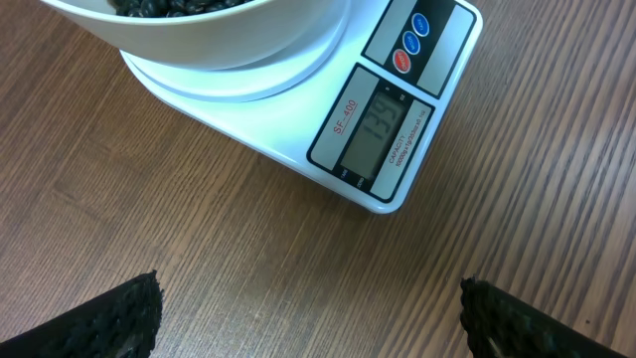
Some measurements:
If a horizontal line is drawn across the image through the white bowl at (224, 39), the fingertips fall below it.
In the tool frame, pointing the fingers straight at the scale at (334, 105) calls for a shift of 0.4 inches to the right and 1.1 inches up.
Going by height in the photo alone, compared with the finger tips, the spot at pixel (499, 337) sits lower.
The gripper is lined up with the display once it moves 1.3 inches to the right and 0.4 inches up.
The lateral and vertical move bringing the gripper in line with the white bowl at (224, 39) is 1.3 inches to the left and 2.6 inches up.
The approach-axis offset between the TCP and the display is 4.3 inches.
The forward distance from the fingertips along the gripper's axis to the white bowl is 2.3 inches.
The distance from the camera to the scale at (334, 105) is 7.4 inches.
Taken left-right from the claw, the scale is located 0.4 inches to the right.
